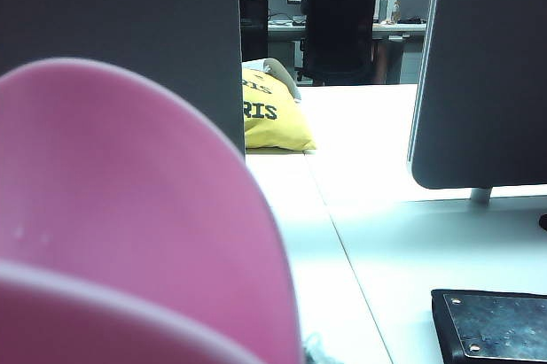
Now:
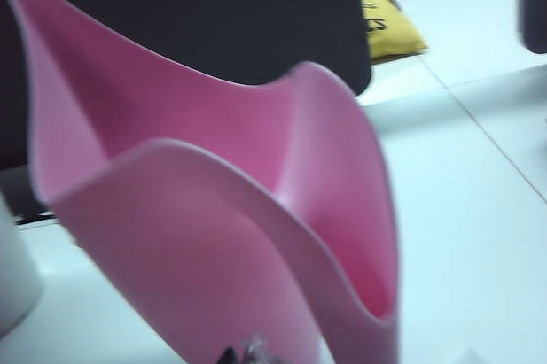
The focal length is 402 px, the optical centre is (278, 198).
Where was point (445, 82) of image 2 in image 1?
[326, 197]
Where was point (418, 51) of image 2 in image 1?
[307, 151]
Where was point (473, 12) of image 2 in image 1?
[367, 120]
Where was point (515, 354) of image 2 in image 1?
out of view
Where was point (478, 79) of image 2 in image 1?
[361, 201]
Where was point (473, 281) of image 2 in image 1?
out of view
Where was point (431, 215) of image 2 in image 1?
out of view
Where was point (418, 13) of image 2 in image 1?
[315, 107]
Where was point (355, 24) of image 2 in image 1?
[228, 111]
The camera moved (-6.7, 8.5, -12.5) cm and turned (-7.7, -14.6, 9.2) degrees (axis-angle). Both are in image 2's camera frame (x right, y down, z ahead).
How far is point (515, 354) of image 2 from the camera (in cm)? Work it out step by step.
Same point in image 1: out of view, so can't triangulate
Estimated depth: about 25.0 cm
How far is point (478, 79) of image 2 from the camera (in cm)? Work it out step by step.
Same point in image 1: (361, 201)
Lens distortion: small
Without the rotation = (361, 201) rotated by (7.7, 14.6, -9.2) degrees = (472, 121)
Parallax in y = 121 - 79 = 42 px
Pixels from centre = 121 - 198 = -77 px
Depth = (focal length * move down - pixels from centre * move ahead) / parallax = (402 * 8.5 - (-77) * (-12.5)) / 42 = (3417 - 962.5) / 42 = 2454.5 / 42 = 58.4 cm
